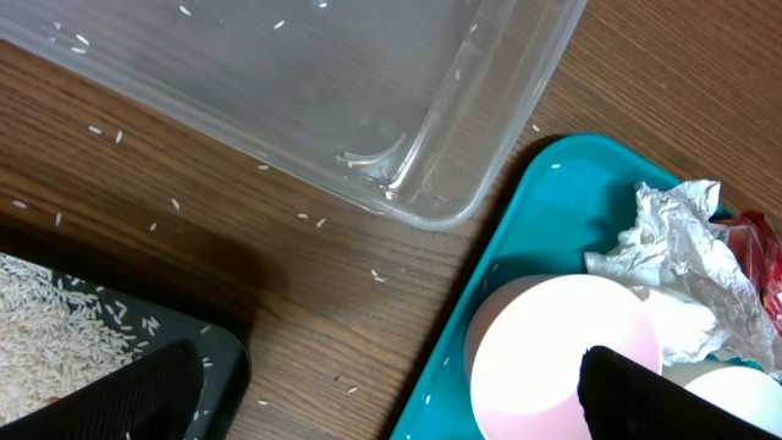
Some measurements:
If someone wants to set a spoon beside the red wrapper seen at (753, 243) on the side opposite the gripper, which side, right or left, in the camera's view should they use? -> Right.
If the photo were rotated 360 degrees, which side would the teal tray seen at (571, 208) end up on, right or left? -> Right.
